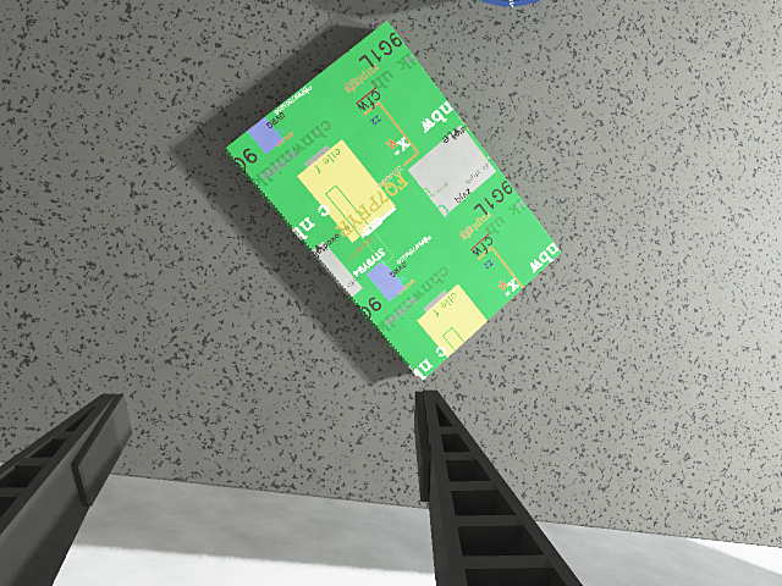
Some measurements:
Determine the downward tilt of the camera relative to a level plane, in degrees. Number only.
76
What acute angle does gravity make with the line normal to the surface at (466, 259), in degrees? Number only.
0
